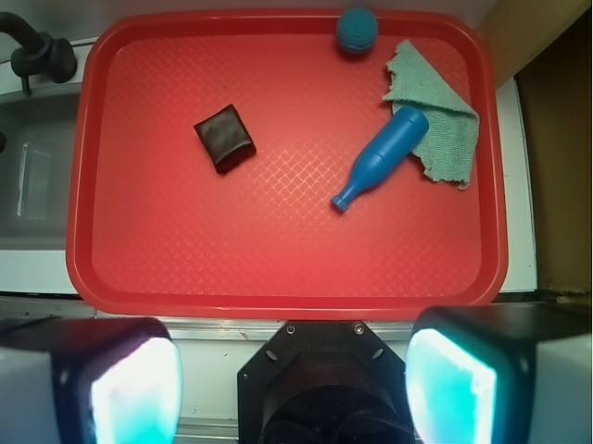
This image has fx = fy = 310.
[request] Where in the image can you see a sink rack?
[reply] I'd need a view that shows the sink rack, and this one doesn't.
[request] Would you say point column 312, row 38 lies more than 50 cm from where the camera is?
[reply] no
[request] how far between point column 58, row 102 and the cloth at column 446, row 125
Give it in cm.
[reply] approximately 43 cm
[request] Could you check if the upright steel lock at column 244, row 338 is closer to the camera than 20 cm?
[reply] I don't see any upright steel lock in this image.
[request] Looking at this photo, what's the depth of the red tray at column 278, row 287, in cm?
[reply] approximately 30 cm
